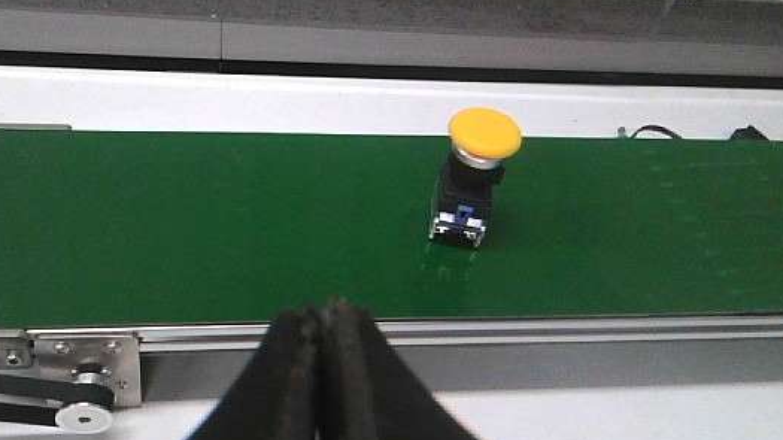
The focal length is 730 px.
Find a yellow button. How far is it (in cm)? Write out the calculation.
Position in the image: (485, 133)
Edge pixels: (449, 133), (519, 133)
Apparent span = 519 − 449 = 70 px
True span ≈ 3.7 cm
Distance = focal length × true span ÷ apparent span = 730 × 3.7 ÷ 70 = 38.6 cm
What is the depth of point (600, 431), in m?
0.42
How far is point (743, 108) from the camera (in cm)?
67.1
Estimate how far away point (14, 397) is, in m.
0.35
